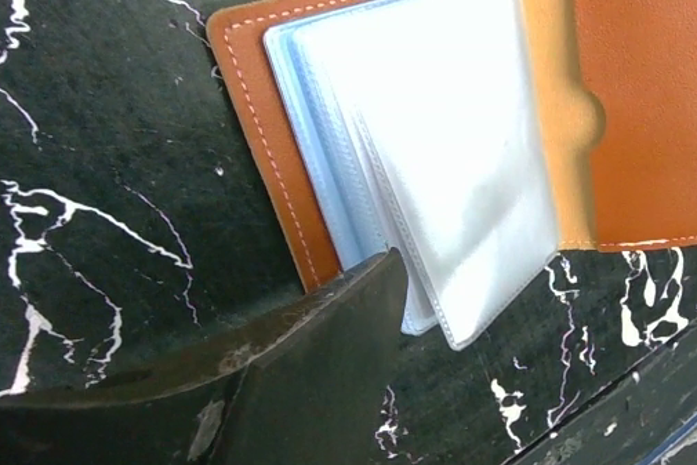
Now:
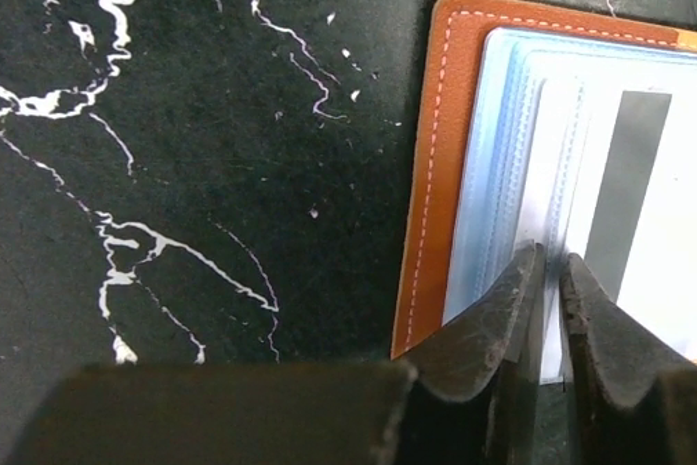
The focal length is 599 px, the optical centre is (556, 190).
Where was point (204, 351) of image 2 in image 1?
[121, 313]
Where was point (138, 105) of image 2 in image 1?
[39, 75]
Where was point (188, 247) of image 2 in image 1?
[98, 211]
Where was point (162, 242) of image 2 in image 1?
[71, 207]
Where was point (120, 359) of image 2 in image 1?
[34, 329]
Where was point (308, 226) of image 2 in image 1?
[215, 184]
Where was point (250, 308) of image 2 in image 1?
[164, 266]
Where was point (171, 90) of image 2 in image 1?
[73, 60]
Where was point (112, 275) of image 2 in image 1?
[21, 243]
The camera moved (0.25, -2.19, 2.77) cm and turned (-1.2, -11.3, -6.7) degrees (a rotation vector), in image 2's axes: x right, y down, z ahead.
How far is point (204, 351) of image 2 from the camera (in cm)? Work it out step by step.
In image 1: (121, 313)
Lens distortion: too large to triangulate
Depth by eye ≈ 14.0 cm
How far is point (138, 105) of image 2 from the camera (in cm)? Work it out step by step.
In image 1: (39, 75)
Lens distortion: too large to triangulate
Depth by eye ≈ 11.5 cm
